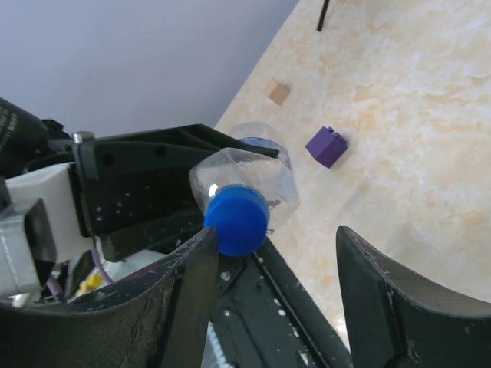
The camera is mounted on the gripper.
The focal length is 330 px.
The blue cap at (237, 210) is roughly 2.8 cm across.
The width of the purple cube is 4.4 cm.
